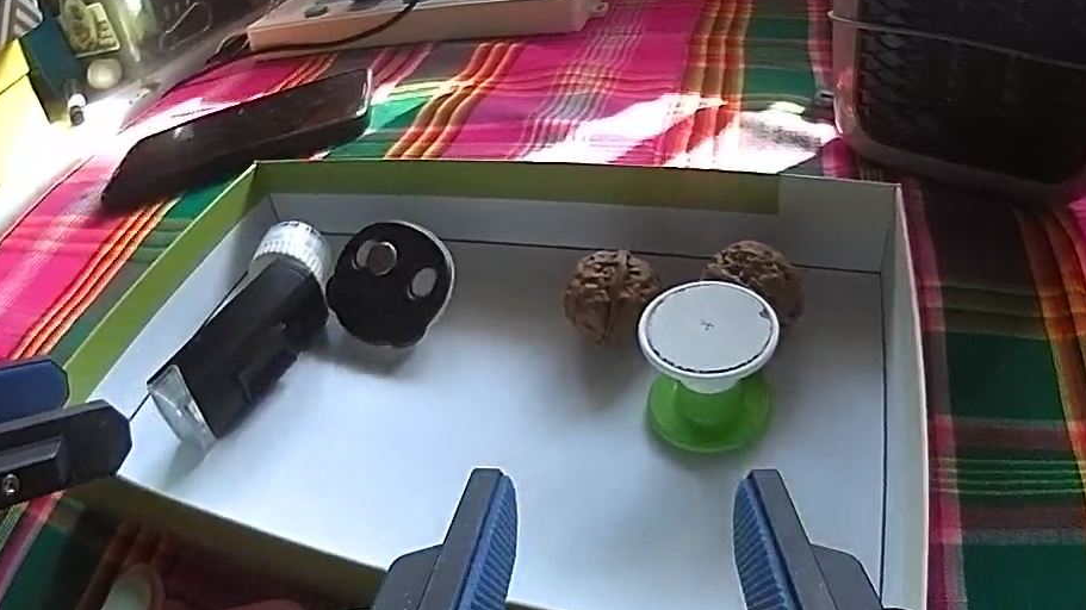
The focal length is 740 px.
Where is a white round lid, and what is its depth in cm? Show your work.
Position in the image: (706, 331)
Edge pixels: (639, 330), (780, 330)
Size in the image = 780 - 639 = 141 px
Real size ≈ 3.4 cm
Depth = focal length * real size / size in the image = 740 * 3.4 / 141 = 17.8 cm
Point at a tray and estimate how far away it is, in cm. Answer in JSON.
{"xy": [348, 472], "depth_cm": 19.2}
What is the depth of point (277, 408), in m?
0.21
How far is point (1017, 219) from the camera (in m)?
0.25
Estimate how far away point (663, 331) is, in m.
0.18
